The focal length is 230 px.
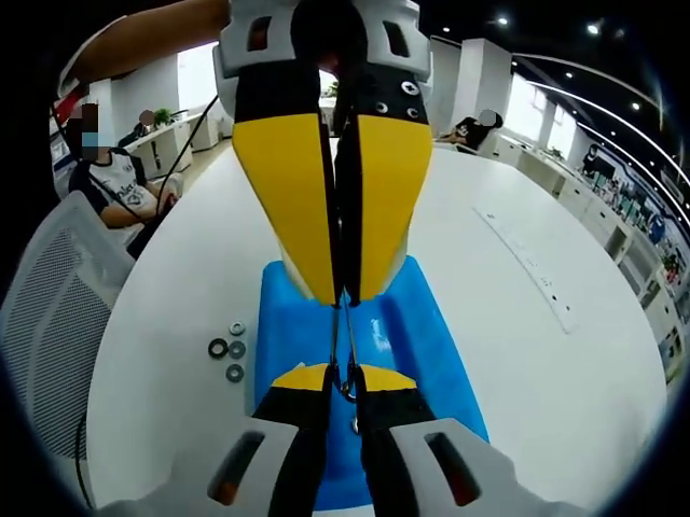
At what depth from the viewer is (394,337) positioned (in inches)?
7.31

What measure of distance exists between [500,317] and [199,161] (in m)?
3.942

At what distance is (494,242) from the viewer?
0.311 meters

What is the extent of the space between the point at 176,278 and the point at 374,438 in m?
0.266

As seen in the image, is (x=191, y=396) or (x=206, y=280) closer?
(x=191, y=396)

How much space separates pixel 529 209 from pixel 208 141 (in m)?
4.448

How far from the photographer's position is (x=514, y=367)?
0.162 meters

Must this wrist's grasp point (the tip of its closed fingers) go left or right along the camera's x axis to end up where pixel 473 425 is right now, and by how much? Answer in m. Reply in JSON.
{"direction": "right", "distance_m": 0.068}

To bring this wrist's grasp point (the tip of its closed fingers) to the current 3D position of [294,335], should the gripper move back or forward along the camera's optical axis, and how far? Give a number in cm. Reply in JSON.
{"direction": "forward", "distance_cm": 5.7}

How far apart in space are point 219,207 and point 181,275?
15.5 centimetres

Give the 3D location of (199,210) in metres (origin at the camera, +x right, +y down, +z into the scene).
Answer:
(-0.249, -0.090, 0.322)

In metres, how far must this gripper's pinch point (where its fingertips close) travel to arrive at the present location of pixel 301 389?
0.054

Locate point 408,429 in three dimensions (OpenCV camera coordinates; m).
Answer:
(0.019, 0.051, 0.055)

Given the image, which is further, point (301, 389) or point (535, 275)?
point (535, 275)

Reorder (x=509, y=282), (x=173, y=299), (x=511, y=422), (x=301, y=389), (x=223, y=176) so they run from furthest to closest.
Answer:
(x=223, y=176)
(x=509, y=282)
(x=173, y=299)
(x=511, y=422)
(x=301, y=389)

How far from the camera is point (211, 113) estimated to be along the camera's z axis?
115.50 inches

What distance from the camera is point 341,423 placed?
0.131m

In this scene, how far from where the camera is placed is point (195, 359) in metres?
0.153

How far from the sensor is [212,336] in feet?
0.566

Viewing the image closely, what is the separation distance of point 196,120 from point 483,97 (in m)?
4.956

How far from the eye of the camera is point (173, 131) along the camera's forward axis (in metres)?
2.081

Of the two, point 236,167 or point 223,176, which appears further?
point 236,167

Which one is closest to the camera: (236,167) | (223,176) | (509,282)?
(509,282)

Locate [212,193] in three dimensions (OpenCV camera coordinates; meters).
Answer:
(-0.256, -0.134, 0.368)

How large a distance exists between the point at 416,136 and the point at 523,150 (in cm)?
319.6

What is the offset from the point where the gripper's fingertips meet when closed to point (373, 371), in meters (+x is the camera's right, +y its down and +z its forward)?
(0.008, -0.014, -0.032)

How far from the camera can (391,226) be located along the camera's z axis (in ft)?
0.180
